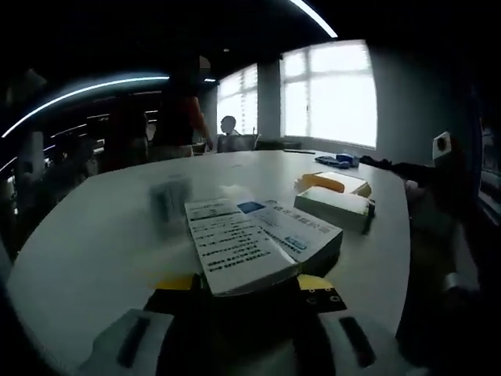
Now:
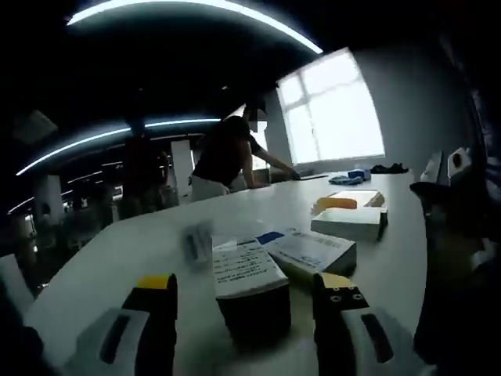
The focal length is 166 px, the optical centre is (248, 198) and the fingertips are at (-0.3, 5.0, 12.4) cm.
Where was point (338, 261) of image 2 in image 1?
[325, 248]
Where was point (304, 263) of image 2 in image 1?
[288, 246]
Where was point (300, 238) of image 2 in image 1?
[284, 215]
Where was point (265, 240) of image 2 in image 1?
[245, 210]
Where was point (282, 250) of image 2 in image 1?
[263, 225]
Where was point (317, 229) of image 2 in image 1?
[301, 206]
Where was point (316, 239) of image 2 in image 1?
[301, 218]
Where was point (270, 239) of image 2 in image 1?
[250, 209]
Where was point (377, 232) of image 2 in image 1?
[364, 224]
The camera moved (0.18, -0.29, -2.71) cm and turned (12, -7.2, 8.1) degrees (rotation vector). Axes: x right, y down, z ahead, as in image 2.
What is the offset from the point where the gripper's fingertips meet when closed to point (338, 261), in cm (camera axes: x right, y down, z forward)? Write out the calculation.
Match in image 1: (325, 248)
Lens distortion: too large to triangulate
Estimated depth ≈ 14.0 cm
Right of the camera ≈ 9.1 cm
Down from the camera ≈ 6.3 cm
Offset = (right, down, depth) - fingertips = (9.1, 6.3, 14.0) - (-0.3, 5.0, 12.4) = (9.4, 1.3, 1.6) cm
Would the fingertips close on that exact spot? no
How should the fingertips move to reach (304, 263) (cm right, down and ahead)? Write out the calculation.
Match in image 1: (288, 246)
Lens distortion: too large to triangulate
Estimated depth ≈ 14.7 cm
Right of the camera ≈ 5.6 cm
Down from the camera ≈ 6.4 cm
Offset = (right, down, depth) - fingertips = (5.6, 6.4, 14.7) - (-0.3, 5.0, 12.4) = (5.9, 1.4, 2.3) cm
Would the fingertips close on that exact spot? no
